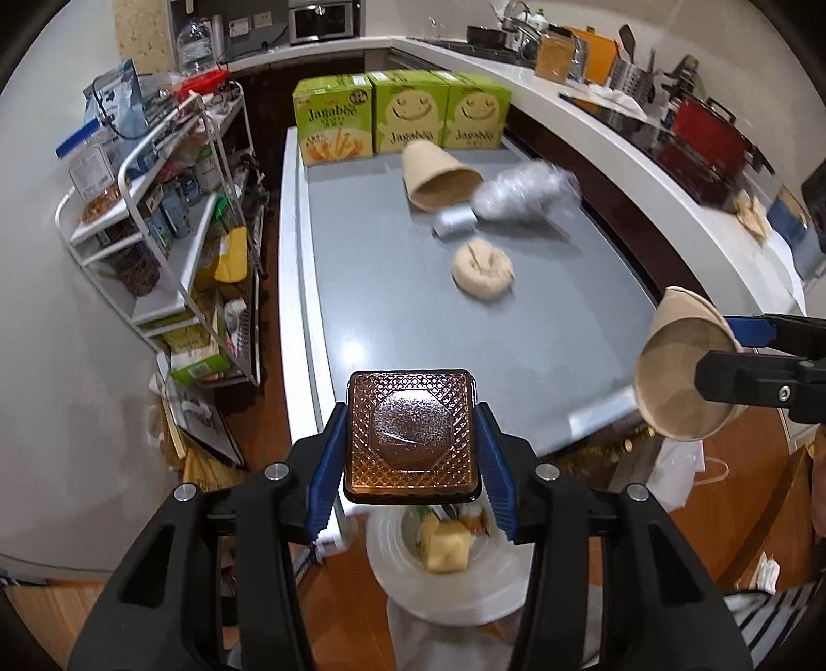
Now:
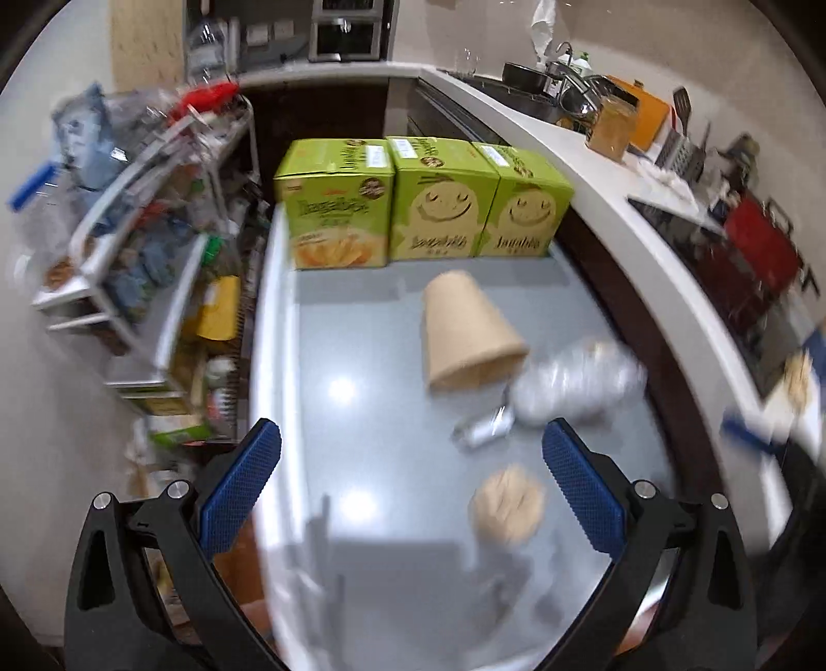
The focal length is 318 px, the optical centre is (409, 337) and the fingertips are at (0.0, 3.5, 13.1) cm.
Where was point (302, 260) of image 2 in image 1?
[310, 156]
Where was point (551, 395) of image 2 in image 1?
[501, 196]
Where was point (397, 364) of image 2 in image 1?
[387, 205]
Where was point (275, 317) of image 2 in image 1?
[293, 198]
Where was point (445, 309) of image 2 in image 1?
[414, 156]
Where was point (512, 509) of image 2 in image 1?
[484, 266]
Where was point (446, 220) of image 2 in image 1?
[415, 119]
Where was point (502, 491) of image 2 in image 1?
[471, 253]
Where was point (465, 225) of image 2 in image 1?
[429, 123]
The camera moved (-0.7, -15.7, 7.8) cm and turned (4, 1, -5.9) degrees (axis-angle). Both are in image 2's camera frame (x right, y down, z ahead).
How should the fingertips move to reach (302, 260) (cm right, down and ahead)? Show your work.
Match in image 1: (310, 156)
Lens distortion: too large to triangulate
Estimated depth: about 31.5 cm
Right of the camera: about -11.3 cm
Down from the camera: about -8.1 cm
From the fingertips = (right, down, depth) - fingertips = (-11.3, -8.1, 31.5) - (0.0, 3.5, 13.1) = (-11.3, -11.6, 18.4) cm
Between the fingers? no
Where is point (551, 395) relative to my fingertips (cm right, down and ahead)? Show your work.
Match in image 1: (501, 196)
Lens distortion: too large to triangulate
Estimated depth: about 22.0 cm
Right of the camera: about 10.7 cm
Down from the camera: about 4.4 cm
From the fingertips = (right, down, depth) - fingertips = (10.7, 4.4, 22.0) - (0.0, 3.5, 13.1) = (10.7, 0.9, 8.9) cm
Between the fingers? no
